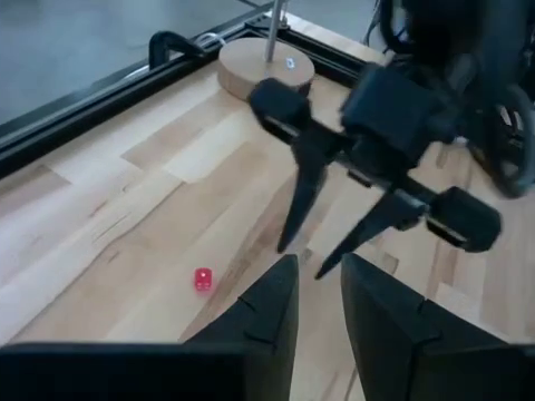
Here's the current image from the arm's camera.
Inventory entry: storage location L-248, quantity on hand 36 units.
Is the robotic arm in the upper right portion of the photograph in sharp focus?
No, it is blurry.
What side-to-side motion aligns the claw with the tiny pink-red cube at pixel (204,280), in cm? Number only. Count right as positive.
-8.3
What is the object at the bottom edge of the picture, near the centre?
A pair of black gripper fingers.
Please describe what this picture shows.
The picture shows a small pinkish-red cube on a wooden surface, with dark gripper fingers in the foreground and another black robotic gripper at the upper right.
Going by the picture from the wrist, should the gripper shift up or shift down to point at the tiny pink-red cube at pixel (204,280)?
down
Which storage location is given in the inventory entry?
The storage location given is L-248.
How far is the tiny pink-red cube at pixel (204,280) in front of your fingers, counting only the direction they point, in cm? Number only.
16.8
